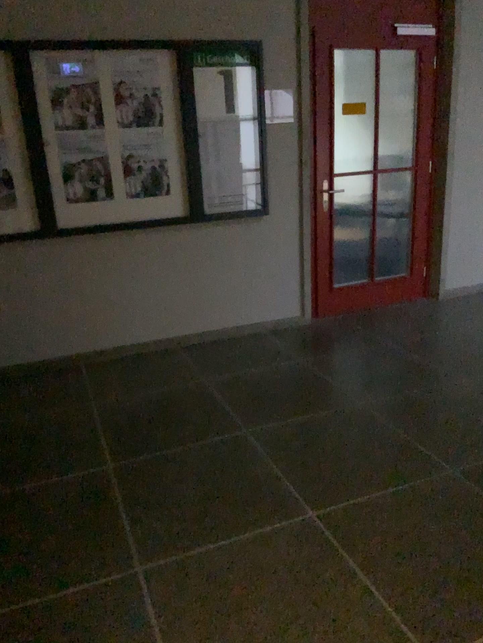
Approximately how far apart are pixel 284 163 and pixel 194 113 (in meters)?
0.74

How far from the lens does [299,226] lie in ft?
13.2

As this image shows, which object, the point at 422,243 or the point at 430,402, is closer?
the point at 430,402

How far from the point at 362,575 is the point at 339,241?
2.96m

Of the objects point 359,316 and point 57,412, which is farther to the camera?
point 359,316

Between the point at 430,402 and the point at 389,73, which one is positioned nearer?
the point at 430,402

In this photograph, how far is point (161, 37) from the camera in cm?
335

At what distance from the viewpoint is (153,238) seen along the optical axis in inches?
145

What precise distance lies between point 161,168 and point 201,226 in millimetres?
478

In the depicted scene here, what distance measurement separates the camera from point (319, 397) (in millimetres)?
3020

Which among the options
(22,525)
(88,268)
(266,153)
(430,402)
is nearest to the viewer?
(22,525)

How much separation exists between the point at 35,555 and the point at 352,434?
1483 mm

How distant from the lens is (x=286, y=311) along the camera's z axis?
4.18 m

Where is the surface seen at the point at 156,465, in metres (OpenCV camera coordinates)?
(-0.38, 0.69, 2.45)

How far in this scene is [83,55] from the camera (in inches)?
127

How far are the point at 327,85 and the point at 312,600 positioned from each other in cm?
339

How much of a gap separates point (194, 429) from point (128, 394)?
0.60 meters

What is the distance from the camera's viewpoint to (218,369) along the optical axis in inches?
136

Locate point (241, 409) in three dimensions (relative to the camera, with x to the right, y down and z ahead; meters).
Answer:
(0.01, 0.52, 2.94)

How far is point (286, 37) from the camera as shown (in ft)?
11.9

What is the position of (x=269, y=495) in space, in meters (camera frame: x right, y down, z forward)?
(0.12, 0.74, 2.21)

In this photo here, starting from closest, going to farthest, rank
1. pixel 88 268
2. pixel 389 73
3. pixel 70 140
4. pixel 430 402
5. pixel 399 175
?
pixel 430 402
pixel 70 140
pixel 88 268
pixel 389 73
pixel 399 175

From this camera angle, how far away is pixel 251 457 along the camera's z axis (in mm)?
2484
